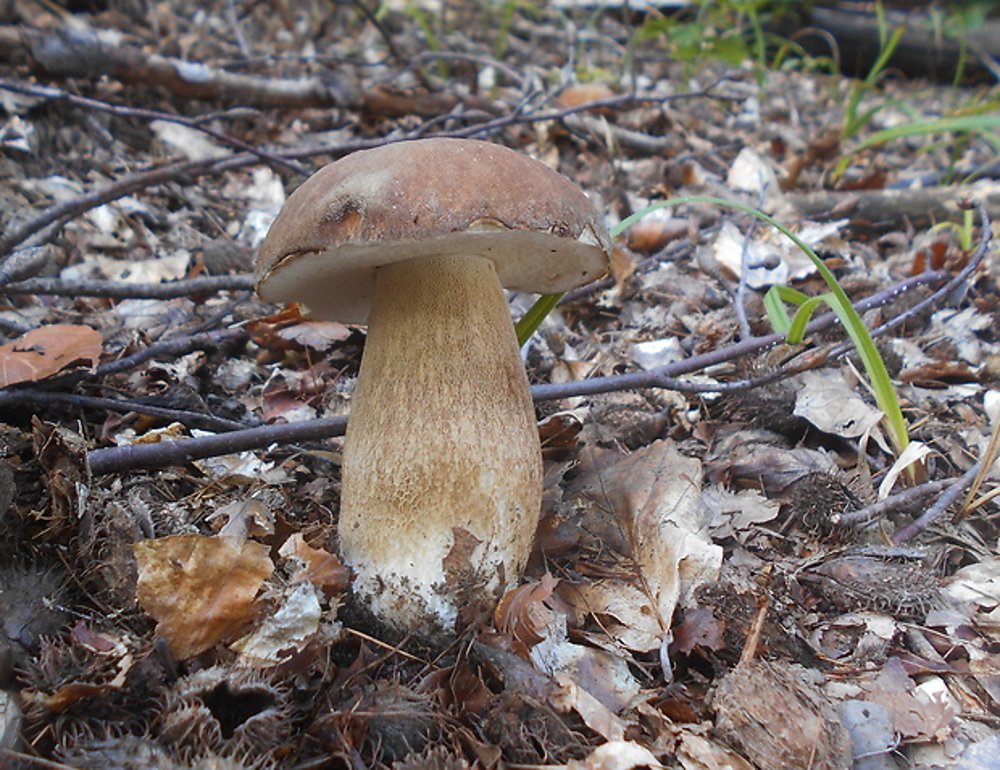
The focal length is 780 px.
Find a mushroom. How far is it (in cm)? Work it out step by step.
Pixel: (436, 357)
Opposite edges: (431, 139), (436, 633)
Size in the image = √((436 - 431)² + (633 - 139)²) = 494 px
Real size ≈ 13.6 cm
Depth = focal length · real size / size in the image = 780 · 13.6 / 494 = 21.5 cm
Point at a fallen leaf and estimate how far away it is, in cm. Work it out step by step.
Pixel: (662, 522)
Opposite edges: (639, 449), (666, 631)
Size in the image = √((666 - 639)² + (631 - 449)²) = 184 px
Real size ≈ 5.6 cm
Depth = focal length · real size / size in the image = 780 · 5.6 / 184 = 23.7 cm
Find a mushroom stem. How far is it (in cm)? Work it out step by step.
Pixel: (439, 447)
Opposite edges: (433, 635), (445, 257)
Size in the image = √((445 - 433)² + (635 - 257)²) = 378 px
Real size ≈ 10.6 cm
Depth = focal length · real size / size in the image = 780 · 10.6 / 378 = 21.9 cm
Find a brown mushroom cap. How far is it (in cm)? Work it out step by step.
Pixel: (428, 223)
Opposite edges: (266, 239), (595, 210)
Size in the image = √((595 - 266)² + (239 - 210)²) = 330 px
Real size ≈ 8.3 cm
Depth = focal length · real size / size in the image = 780 · 8.3 / 330 = 19.6 cm
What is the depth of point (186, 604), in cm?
18.5
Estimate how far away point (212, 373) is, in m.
0.311
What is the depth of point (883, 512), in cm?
23.8
